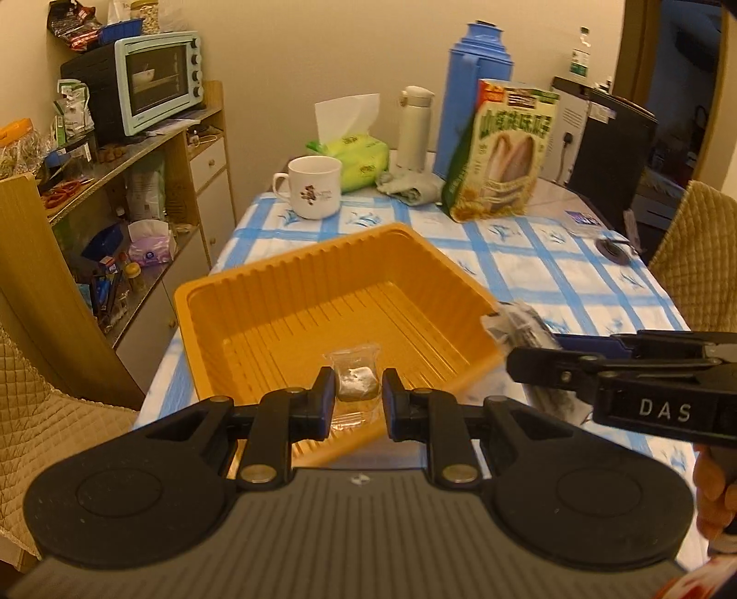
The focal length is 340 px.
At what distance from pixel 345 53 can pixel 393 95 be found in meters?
0.228

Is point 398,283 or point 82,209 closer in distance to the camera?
point 398,283

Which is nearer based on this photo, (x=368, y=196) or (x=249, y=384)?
(x=249, y=384)

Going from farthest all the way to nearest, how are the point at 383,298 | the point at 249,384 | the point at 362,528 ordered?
1. the point at 383,298
2. the point at 249,384
3. the point at 362,528

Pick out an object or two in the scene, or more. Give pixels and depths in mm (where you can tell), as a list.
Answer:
- orange basket (276, 322): 365 mm
- small clear-wrapped candy (354, 386)
- mug (312, 187): 492 mm

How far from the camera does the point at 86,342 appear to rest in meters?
0.631

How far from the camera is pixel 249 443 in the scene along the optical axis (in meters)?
0.069

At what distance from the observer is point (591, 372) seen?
0.388 ft

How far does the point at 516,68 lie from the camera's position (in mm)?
936

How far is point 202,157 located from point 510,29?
1163 mm

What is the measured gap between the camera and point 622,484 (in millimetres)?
44

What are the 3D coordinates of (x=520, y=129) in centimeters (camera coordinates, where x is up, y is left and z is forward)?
(26.5, -26.3, 47.1)

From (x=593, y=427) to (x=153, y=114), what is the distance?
1219mm

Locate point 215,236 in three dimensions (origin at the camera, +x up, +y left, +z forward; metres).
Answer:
(0.215, 0.563, 1.249)

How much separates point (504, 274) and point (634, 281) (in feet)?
0.961

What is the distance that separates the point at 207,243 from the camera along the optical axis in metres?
1.179

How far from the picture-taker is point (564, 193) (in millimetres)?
745

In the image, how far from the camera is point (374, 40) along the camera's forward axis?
0.938 m
